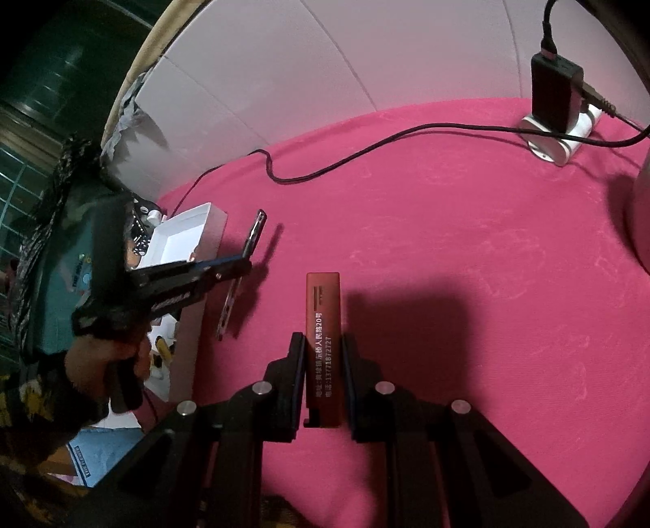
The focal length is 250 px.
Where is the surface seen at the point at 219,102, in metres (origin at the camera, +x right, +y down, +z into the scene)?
(-0.156, -0.260, 0.290)

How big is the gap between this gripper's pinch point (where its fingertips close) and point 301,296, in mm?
119

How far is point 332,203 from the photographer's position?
0.260 metres

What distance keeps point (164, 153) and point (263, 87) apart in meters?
0.317

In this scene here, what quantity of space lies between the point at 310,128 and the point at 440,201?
23.3 cm

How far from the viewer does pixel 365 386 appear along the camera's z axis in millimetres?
77

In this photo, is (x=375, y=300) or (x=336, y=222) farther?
(x=336, y=222)

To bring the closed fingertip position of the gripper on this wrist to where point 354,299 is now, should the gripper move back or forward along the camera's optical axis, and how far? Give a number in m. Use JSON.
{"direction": "forward", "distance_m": 0.084}

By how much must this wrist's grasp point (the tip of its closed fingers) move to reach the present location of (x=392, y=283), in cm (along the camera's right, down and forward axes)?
(5.6, -2.9, 6.9)

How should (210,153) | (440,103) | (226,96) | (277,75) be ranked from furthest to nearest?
(210,153) > (226,96) > (277,75) > (440,103)

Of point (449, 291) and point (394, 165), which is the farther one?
point (394, 165)

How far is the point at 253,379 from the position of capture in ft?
0.808

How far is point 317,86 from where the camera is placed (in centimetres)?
24.9

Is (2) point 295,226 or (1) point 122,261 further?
(2) point 295,226

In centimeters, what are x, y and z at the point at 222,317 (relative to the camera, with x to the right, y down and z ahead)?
(-11.1, 4.9, 26.0)

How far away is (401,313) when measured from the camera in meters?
0.187

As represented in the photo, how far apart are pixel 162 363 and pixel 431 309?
43.5 cm

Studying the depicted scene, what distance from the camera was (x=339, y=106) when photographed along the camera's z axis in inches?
10.83

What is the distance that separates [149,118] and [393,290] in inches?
19.79

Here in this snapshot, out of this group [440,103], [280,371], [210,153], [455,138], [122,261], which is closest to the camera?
[280,371]

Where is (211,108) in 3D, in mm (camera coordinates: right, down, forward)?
(-176, -261, 302)

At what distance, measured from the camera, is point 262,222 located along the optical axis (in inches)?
9.73

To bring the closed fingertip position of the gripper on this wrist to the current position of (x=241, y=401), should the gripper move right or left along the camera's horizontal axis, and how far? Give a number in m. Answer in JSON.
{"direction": "left", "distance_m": 0.026}

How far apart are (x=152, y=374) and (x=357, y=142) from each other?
19.68 inches

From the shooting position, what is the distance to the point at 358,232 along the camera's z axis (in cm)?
23.1

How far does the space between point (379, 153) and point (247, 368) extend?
277 mm

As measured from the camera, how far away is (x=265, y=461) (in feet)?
0.677
